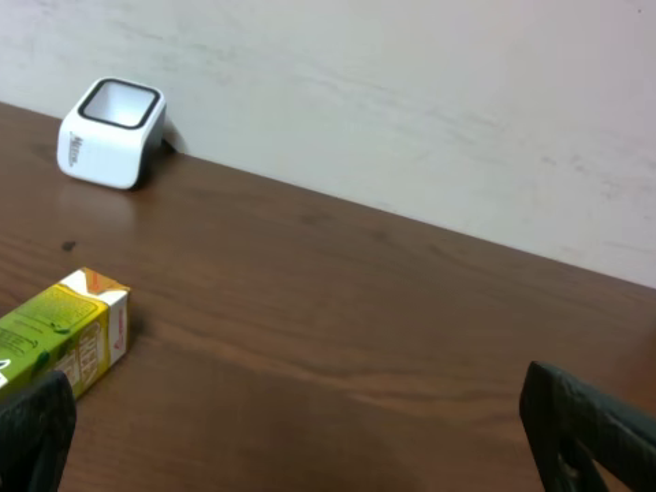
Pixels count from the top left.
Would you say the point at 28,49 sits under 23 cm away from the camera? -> no
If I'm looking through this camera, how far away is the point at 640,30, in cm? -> 53.4 cm
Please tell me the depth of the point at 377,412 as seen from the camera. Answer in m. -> 0.318 m
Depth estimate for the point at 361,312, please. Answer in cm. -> 41.5 cm
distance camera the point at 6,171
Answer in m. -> 0.431 m
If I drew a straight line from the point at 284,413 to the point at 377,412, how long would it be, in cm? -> 6.9 cm
